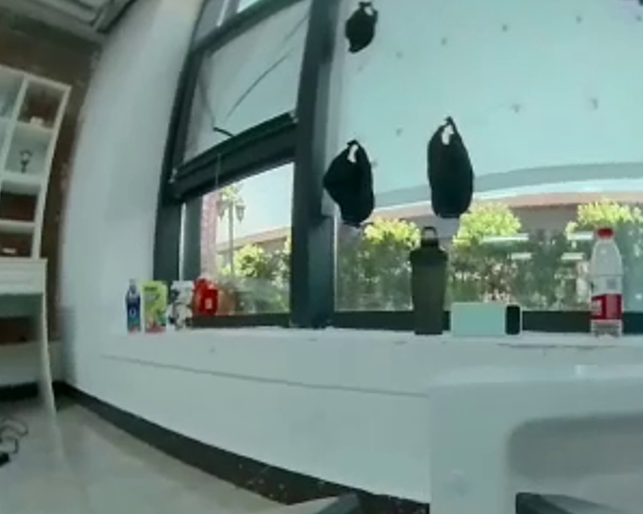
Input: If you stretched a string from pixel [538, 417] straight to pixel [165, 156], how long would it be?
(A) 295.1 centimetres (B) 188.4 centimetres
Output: (B)
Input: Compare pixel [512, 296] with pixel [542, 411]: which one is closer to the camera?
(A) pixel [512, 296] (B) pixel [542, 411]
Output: (B)
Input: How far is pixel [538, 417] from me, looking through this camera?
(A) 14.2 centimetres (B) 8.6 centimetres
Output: (B)
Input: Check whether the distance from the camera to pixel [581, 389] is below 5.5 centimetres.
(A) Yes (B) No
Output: (B)
